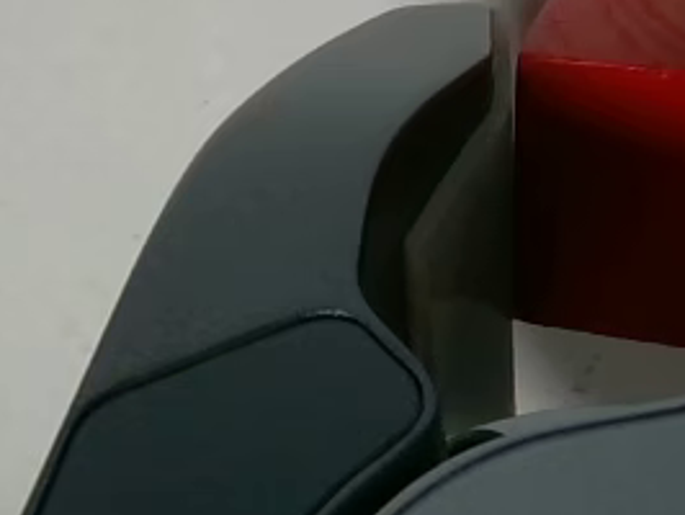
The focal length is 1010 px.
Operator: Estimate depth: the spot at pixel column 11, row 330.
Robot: From the lens, the spot at pixel column 11, row 330 is about 0.23 meters away.
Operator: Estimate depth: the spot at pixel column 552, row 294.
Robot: From the lens, the spot at pixel column 552, row 294 is about 0.12 meters away.
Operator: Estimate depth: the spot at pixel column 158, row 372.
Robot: From the lens, the spot at pixel column 158, row 372 is about 0.08 meters away.
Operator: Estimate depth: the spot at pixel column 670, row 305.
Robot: From the lens, the spot at pixel column 670, row 305 is about 0.12 meters away.
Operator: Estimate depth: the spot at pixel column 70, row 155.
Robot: From the lens, the spot at pixel column 70, row 155 is about 0.20 meters away.
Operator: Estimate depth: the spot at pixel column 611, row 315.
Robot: From the lens, the spot at pixel column 611, row 315 is about 0.12 meters away.
